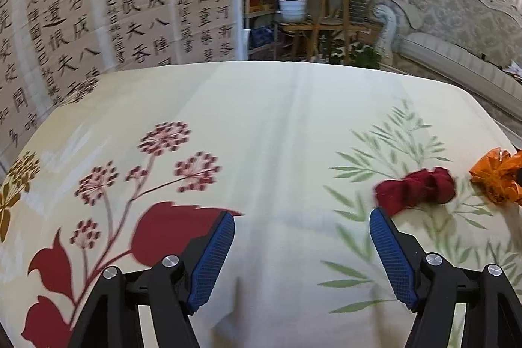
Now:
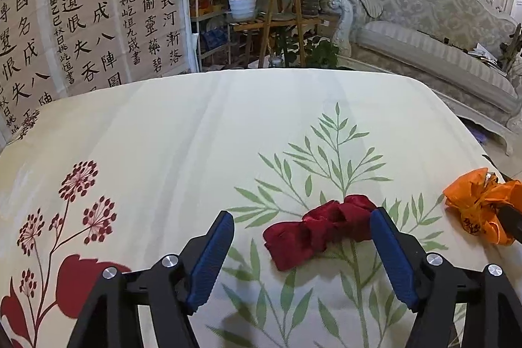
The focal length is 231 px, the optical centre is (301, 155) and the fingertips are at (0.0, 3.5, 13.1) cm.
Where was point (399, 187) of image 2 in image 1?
[456, 166]
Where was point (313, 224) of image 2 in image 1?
[413, 183]
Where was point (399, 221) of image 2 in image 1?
[458, 190]
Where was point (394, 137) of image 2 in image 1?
[449, 131]
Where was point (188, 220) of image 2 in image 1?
[298, 178]
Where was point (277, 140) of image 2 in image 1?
[363, 122]
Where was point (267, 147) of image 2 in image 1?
[356, 126]
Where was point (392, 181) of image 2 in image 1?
[451, 162]
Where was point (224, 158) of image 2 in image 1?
[321, 130]
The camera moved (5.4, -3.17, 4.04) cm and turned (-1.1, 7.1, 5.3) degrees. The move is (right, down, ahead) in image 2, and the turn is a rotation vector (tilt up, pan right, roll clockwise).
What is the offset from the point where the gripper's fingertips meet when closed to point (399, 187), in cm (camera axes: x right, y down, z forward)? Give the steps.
In image 1: (456, 166)
Lens distortion: too large to triangulate
Estimated depth ≈ 17.6 cm
Right of the camera ≈ 8.0 cm
Down from the camera ≈ 2.6 cm
From the fingertips = (right, down, depth) - fingertips = (8.0, 2.6, 17.6) - (0.0, 3.5, 13.1) = (8.0, -0.9, 4.5) cm
Would the fingertips close on that exact spot? no
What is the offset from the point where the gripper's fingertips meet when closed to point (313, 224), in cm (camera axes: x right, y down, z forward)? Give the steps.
In image 1: (413, 183)
Lens distortion: too large to triangulate
Estimated depth ≈ 12.5 cm
Right of the camera = (x - centre x) × depth / focal length = (313 - 301) × 12.5 / 231 = 0.6 cm
Down from the camera = (y - centre y) × depth / focal length = (224 - 155) × 12.5 / 231 = 3.7 cm
From the fingertips = (right, down, depth) - fingertips = (0.6, 3.7, 12.5) - (0.0, 3.5, 13.1) = (0.6, 0.2, -0.6) cm
Would the fingertips close on that exact spot? yes
